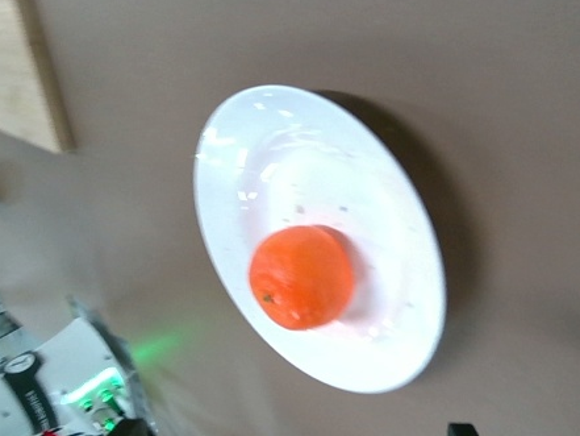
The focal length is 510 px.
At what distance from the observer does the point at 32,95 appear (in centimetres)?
62.7

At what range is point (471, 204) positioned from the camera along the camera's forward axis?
27.6 centimetres

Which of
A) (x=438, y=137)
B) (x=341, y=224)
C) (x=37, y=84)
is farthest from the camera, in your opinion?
(x=37, y=84)

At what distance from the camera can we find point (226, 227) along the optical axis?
41.2 centimetres

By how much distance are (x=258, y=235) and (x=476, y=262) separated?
0.177 m

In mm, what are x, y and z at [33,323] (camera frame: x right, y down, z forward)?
(-570, 237, 1171)

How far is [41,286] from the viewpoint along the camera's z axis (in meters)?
1.002

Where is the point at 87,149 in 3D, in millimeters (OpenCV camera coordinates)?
(-231, -78, 611)

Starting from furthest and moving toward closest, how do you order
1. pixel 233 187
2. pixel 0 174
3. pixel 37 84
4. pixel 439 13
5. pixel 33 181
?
pixel 0 174
pixel 33 181
pixel 37 84
pixel 233 187
pixel 439 13

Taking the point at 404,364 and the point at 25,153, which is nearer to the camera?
the point at 404,364

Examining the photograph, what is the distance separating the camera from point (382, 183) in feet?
0.951

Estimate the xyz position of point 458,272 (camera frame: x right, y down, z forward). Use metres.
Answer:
(0.102, 0.033, 0.298)

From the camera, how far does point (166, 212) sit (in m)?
0.532

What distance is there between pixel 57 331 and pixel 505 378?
3.162ft

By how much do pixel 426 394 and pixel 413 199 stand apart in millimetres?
172

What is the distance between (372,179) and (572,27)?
128 mm

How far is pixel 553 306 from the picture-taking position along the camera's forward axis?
0.260 meters

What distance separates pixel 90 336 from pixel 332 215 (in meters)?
0.625

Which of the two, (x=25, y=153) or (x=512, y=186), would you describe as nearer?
(x=512, y=186)

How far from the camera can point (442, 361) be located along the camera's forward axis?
33.3cm

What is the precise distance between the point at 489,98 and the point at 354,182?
100 millimetres

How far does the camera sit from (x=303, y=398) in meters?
0.477
